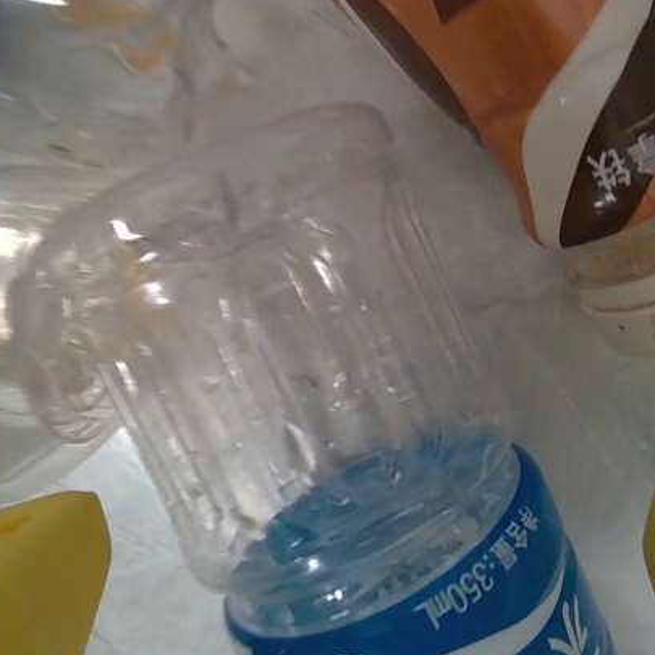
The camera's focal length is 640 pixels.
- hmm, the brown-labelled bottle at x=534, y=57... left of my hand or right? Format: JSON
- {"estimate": "right"}
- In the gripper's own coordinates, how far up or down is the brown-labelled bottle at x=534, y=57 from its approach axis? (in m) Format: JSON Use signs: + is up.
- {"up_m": 0.061}
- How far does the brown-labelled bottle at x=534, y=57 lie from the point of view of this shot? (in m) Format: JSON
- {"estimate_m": 0.097}
